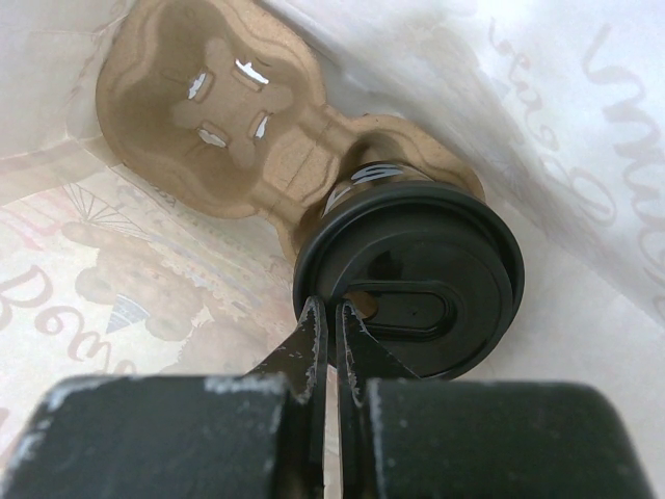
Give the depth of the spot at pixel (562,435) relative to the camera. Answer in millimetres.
31 mm
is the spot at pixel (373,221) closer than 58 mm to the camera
No
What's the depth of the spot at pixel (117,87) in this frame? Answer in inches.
7.8 in
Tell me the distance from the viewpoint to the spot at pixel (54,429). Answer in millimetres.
31 mm
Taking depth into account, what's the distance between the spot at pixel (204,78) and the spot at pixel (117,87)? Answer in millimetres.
41 mm
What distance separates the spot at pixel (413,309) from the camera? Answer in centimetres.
14.6 cm
